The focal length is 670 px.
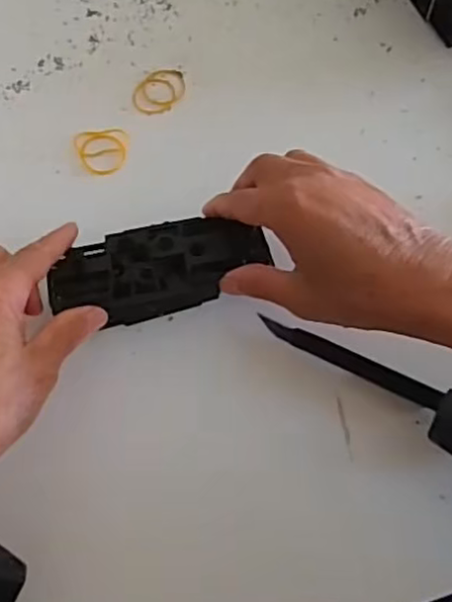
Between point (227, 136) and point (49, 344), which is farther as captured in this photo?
point (227, 136)

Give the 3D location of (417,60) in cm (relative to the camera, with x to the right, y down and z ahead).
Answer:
(13.4, -17.1, 46.9)

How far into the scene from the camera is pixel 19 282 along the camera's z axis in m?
0.32

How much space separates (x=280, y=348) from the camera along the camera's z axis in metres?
0.40

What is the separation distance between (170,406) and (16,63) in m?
0.27

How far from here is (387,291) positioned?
30.4 centimetres

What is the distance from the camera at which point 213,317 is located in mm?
403

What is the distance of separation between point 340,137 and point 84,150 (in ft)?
0.56

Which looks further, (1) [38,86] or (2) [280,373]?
(1) [38,86]

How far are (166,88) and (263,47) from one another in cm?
7.8

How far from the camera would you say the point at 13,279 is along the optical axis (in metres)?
0.32

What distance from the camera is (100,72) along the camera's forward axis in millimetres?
460

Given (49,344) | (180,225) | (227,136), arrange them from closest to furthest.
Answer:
1. (49,344)
2. (180,225)
3. (227,136)

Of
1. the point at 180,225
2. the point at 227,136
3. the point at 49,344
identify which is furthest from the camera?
the point at 227,136

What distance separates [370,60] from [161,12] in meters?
0.16

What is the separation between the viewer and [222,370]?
0.41m

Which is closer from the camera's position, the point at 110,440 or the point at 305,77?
the point at 110,440

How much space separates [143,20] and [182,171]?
13.6cm

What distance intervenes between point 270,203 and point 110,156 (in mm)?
154

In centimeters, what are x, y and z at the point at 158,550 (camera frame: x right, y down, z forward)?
(-4.1, 14.5, 40.4)

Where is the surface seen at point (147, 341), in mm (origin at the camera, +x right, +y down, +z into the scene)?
(-48, 23, 403)

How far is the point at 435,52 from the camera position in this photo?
473 mm

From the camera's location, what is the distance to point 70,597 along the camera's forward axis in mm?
387
